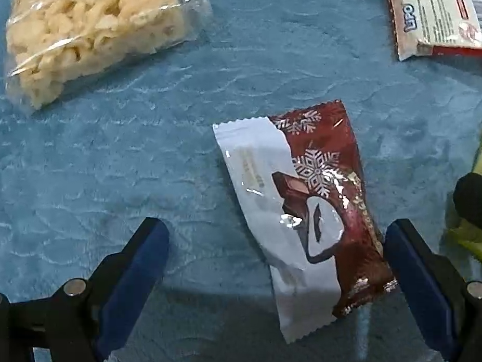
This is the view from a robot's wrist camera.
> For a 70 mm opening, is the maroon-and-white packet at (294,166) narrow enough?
yep
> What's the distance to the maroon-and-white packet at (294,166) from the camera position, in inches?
approx. 5 in
